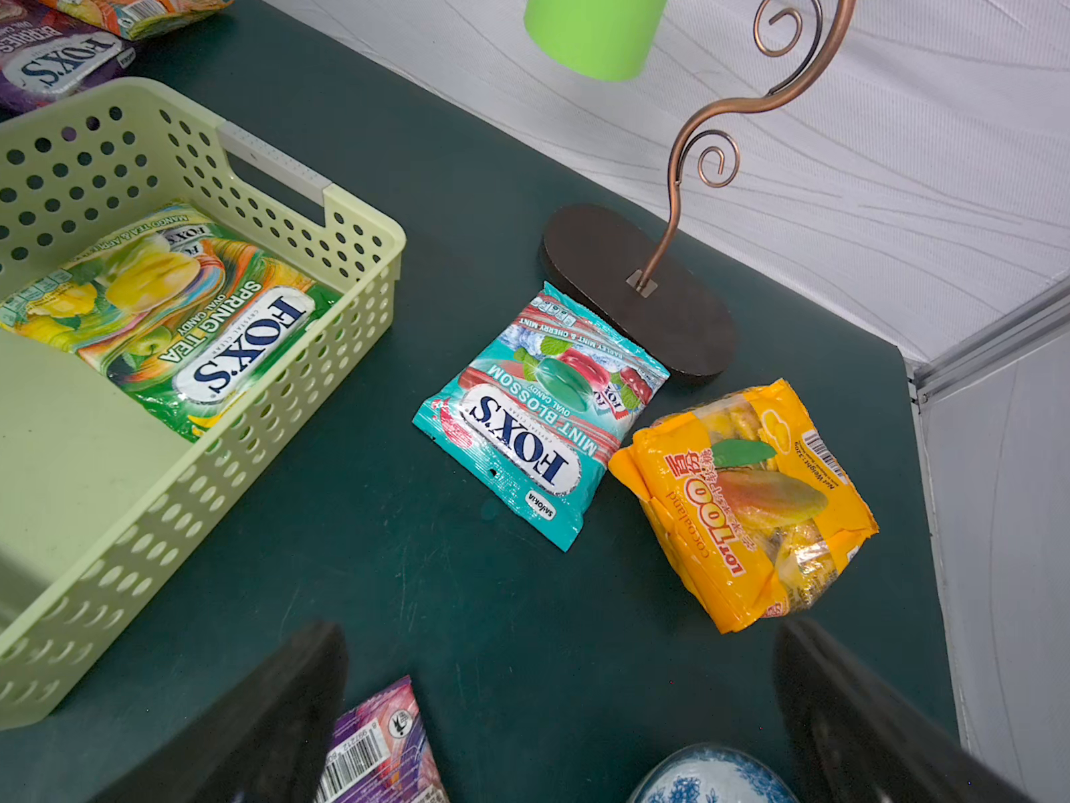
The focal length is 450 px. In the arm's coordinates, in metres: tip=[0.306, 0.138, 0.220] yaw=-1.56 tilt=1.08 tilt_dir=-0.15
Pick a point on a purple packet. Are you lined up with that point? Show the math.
Purple packet: at (380, 765)
Spot straight below the gripper: (453, 691)
Gap right in the picture ≈ -0.033 m
Gap up in the picture ≈ -0.030 m
Picture right, in the arm's axes = (cos(yaw), sin(yaw)) = (cos(-1.56), sin(-1.56)) = (0.011, -1.000)
Picture up, in the arm's axes = (-sin(yaw), cos(yaw)) = (1.000, 0.011)
Move = gap right × picture right + gap up × picture up = -0.033 × (0.011, -1.000) + (-0.030) × (1.000, 0.011) = (-0.030, 0.033) m
New position = tip + move = (0.306, 0.138) + (-0.030, 0.033) = (0.276, 0.171) m
Distance to move = √((-0.030)² + 0.033²) = 0.045 m
Lined up (within 0.02 m)? 0.045 ≥ 0.02, so no
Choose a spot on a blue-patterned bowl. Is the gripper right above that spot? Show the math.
Blue-patterned bowl: at (705, 773)
Spot straight below the gripper: (453, 691)
Gap right in the picture ≈ 0.136 m
Gap up in the picture ≈ -0.034 m
Picture right, in the arm's axes = (cos(yaw), sin(yaw)) = (cos(-1.56), sin(-1.56)) = (0.011, -1.000)
Picture up, in the arm's axes = (-sin(yaw), cos(yaw)) = (1.000, 0.011)
Move = gap right × picture right + gap up × picture up = 0.136 × (0.011, -1.000) + (-0.034) × (1.000, 0.011) = (-0.033, -0.136) m
New position = tip + move = (0.306, 0.138) + (-0.033, -0.136) = (0.273, 0.002) m
Distance to move = √((-0.033)² + (-0.136)²) = 0.140 m
Lined up (within 0.02 m)? 0.140 ≥ 0.02, so no
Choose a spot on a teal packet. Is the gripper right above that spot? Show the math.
Teal packet: at (536, 413)
Spot straight below the gripper: (453, 691)
Gap right in the picture ≈ 0.039 m
Gap up in the picture ≈ 0.168 m
Picture right, in the arm's axes = (cos(yaw), sin(yaw)) = (cos(-1.56), sin(-1.56)) = (0.011, -1.000)
Picture up, in the arm's axes = (-sin(yaw), cos(yaw)) = (1.000, 0.011)
Move = gap right × picture right + gap up × picture up = 0.039 × (0.011, -1.000) + 0.168 × (1.000, 0.011) = (0.168, -0.037) m
New position = tip + move = (0.306, 0.138) + (0.168, -0.037) = (0.474, 0.101) m
Distance to move = √(0.168² + (-0.037)²) = 0.172 m
Lined up (within 0.02 m)? 0.172 ≥ 0.02, so no
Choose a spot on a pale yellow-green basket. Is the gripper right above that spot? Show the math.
Pale yellow-green basket: at (59, 500)
Spot straight below the gripper: (453, 691)
Gap right in the picture ≈ -0.222 m
Gap up in the picture ≈ 0.078 m
Picture right, in the arm's axes = (cos(yaw), sin(yaw)) = (cos(-1.56), sin(-1.56)) = (0.011, -1.000)
Picture up, in the arm's axes = (-sin(yaw), cos(yaw)) = (1.000, 0.011)
Move = gap right × picture right + gap up × picture up = -0.222 × (0.011, -1.000) + 0.078 × (1.000, 0.011) = (0.076, 0.223) m
New position = tip + move = (0.306, 0.138) + (0.076, 0.223) = (0.382, 0.361) m
Distance to move = √(0.076² + 0.223²) = 0.236 m
Lined up (within 0.02 m)? 0.236 ≥ 0.02, so no
